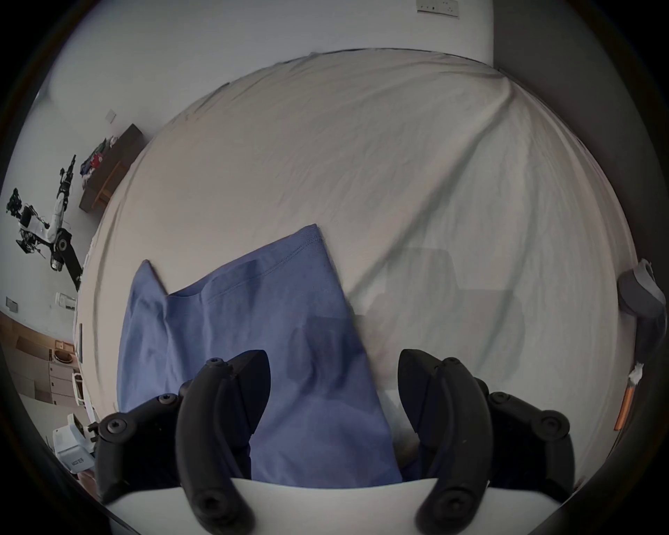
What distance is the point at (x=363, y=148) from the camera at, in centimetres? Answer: 20 centimetres
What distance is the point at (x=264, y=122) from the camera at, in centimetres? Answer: 28 centimetres
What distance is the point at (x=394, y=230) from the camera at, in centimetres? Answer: 15 centimetres
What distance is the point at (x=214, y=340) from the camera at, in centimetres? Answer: 15 centimetres
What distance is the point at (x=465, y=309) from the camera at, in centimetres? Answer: 12 centimetres
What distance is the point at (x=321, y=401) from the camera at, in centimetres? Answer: 12 centimetres
